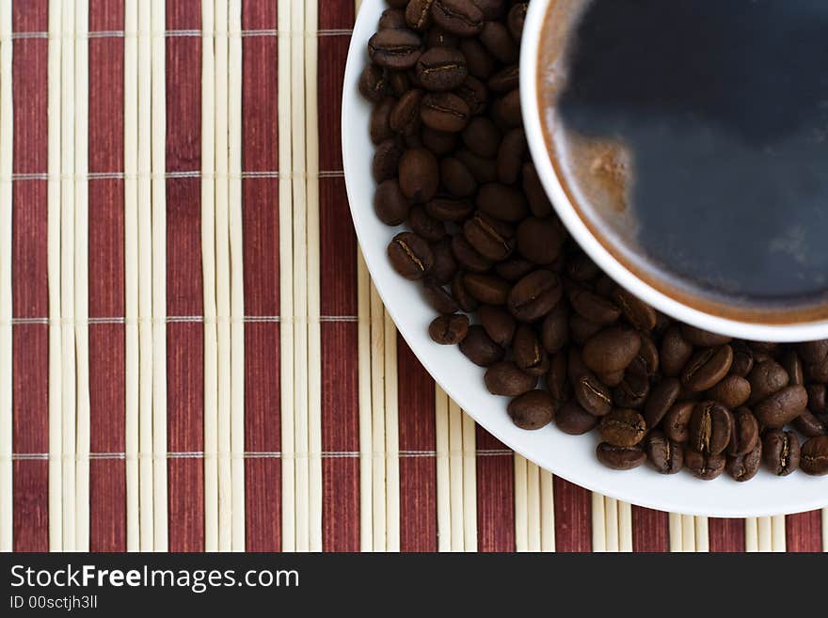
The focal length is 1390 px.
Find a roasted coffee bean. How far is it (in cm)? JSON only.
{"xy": [534, 295], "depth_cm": 27.3}
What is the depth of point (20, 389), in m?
0.311
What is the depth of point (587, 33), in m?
0.248
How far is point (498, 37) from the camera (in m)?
0.271
